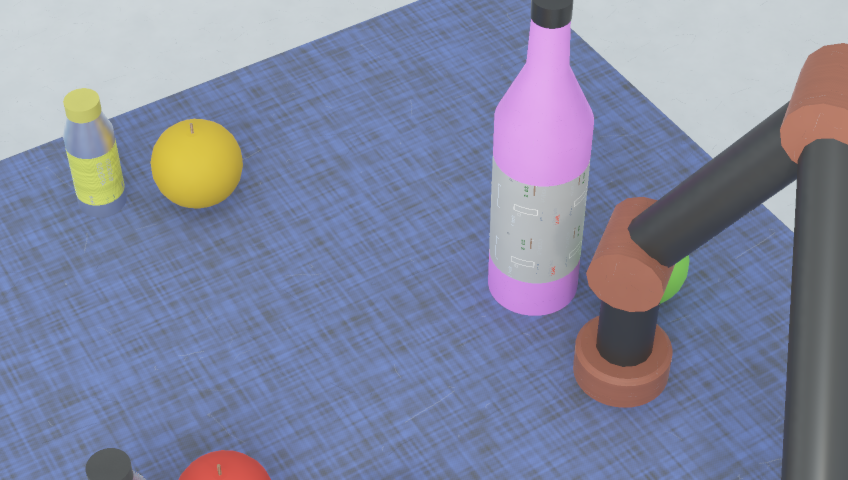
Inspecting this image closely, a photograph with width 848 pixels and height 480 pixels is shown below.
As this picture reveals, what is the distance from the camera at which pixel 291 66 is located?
5.019 ft

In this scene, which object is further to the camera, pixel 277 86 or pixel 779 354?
pixel 277 86

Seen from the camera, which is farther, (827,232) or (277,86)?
(277,86)

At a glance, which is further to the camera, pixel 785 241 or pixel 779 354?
pixel 785 241

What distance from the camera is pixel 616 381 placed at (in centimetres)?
121.6

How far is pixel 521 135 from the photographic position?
1173mm

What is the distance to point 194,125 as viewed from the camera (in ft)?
4.47

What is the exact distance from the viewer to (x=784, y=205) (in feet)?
8.00

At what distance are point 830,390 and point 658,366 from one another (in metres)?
0.27

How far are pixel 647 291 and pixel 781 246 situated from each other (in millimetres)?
267

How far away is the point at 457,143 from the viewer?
145.3 centimetres

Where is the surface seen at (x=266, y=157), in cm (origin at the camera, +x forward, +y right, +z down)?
(144.1, -14.4, -7.6)

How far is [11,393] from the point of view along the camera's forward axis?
4.107 ft

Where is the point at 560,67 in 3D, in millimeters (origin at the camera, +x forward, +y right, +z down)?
(1145, 100, -126)

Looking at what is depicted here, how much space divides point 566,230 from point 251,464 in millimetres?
312

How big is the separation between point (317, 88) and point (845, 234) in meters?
0.66

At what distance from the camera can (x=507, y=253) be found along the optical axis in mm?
1266
